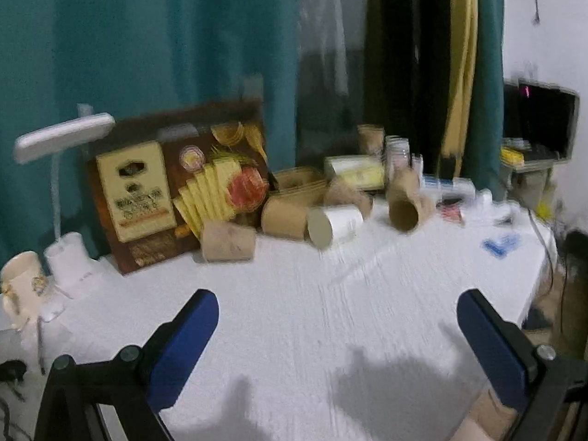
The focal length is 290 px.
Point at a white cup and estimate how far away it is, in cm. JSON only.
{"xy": [330, 226], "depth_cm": 47.2}
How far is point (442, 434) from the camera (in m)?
0.200
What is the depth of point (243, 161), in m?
0.494
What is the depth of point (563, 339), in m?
0.989
